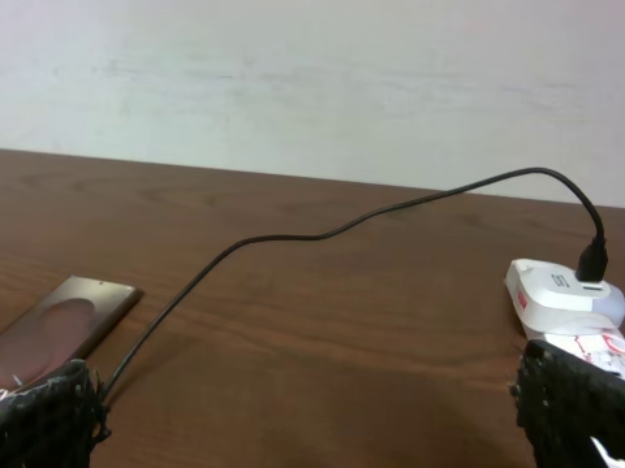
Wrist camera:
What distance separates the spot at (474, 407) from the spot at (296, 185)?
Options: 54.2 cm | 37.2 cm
37.2 cm
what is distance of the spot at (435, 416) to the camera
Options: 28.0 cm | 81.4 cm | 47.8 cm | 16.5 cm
28.0 cm
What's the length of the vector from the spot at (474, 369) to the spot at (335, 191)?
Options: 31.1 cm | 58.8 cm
31.1 cm
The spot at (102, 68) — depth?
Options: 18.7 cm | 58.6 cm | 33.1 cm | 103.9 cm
58.6 cm
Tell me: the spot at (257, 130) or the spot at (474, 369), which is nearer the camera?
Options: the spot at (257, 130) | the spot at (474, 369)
the spot at (474, 369)
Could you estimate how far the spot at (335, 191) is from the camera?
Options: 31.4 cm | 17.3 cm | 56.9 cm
56.9 cm
